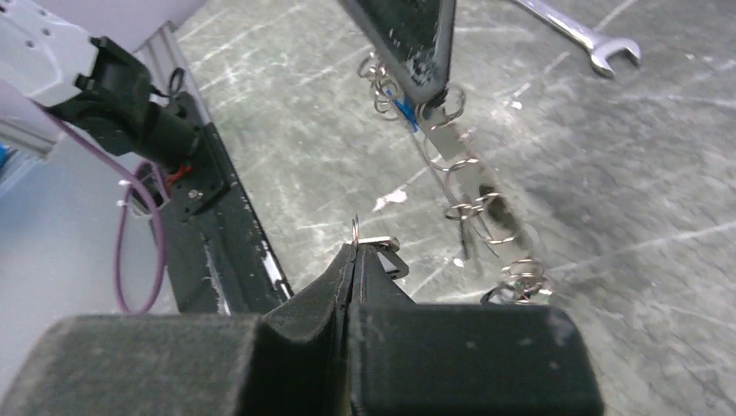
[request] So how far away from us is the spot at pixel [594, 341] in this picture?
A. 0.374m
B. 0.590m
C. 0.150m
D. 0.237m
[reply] D
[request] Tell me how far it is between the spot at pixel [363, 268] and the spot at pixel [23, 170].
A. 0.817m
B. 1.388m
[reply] A
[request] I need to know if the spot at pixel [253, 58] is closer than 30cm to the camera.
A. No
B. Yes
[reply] A
